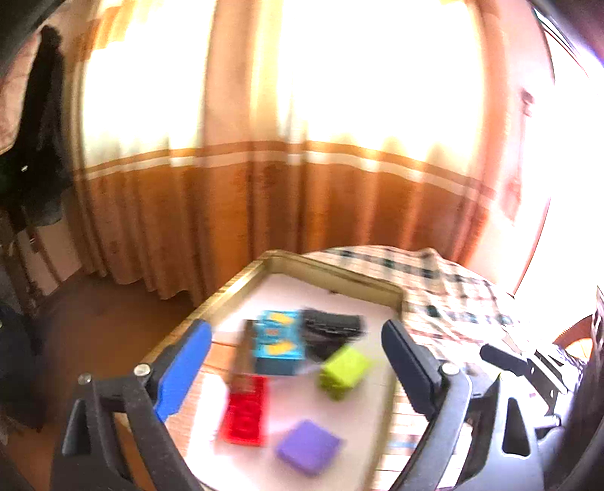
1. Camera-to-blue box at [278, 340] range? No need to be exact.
Approx. 209 millimeters
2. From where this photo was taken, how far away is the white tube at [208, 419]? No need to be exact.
Approx. 119 millimeters
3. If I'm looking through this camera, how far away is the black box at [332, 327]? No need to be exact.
Approx. 211 millimeters
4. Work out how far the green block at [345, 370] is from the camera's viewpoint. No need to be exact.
Approx. 183 millimeters
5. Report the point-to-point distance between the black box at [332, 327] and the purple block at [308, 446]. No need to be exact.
Approx. 113 millimeters
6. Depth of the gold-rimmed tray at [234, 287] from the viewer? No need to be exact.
Approx. 264 millimeters
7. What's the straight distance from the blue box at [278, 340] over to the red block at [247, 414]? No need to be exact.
Approx. 77 millimeters
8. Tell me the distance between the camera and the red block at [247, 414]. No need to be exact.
Approx. 149 millimeters
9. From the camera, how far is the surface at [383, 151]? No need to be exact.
Approx. 591 millimeters
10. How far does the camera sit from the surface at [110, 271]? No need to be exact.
Approx. 1087 millimeters
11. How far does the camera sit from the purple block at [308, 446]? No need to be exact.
Approx. 128 millimeters
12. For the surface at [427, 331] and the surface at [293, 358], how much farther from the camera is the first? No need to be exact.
Approx. 83 millimeters
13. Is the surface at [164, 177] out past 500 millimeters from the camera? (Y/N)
Y
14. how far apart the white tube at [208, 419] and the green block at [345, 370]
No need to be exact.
Approx. 121 millimeters
